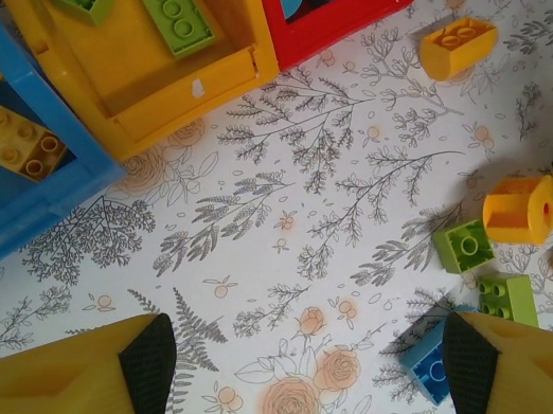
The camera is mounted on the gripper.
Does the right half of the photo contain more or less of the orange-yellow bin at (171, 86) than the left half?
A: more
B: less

B

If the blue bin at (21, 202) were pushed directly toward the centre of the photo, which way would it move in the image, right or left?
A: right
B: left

A

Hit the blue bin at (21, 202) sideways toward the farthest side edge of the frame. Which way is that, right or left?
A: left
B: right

B

